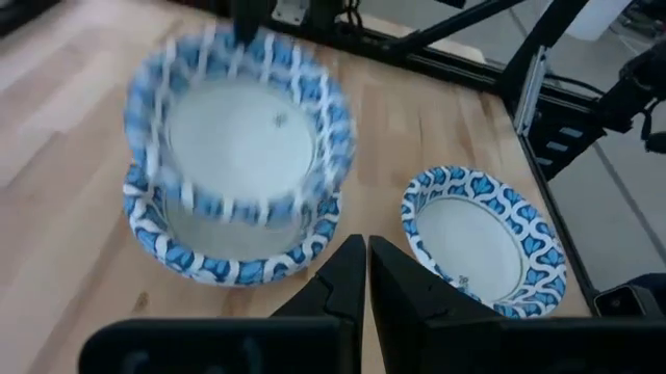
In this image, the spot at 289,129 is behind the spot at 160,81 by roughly 1.6 in.
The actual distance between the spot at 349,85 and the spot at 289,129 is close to 10.0 in.
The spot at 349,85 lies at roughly 20.8 in from the camera.
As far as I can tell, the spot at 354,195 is 15.3 in from the camera.
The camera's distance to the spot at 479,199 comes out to 16.1 in.
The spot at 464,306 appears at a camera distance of 2.4 in.
